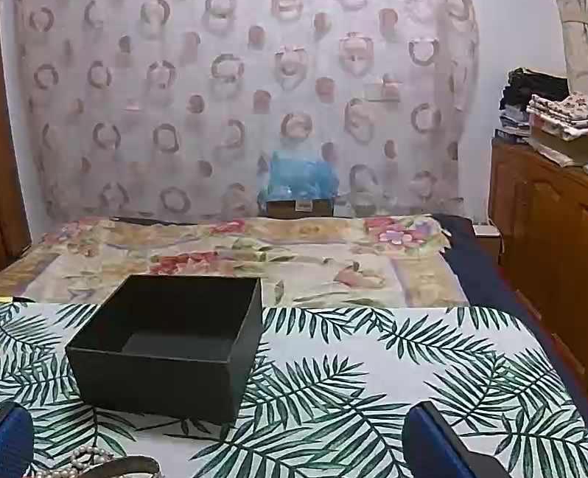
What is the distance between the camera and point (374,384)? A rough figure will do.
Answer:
Roughly 0.3m
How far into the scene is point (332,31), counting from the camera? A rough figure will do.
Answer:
Roughly 2.0m
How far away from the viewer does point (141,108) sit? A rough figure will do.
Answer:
Roughly 2.1m
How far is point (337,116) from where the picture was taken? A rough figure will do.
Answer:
Roughly 2.1m
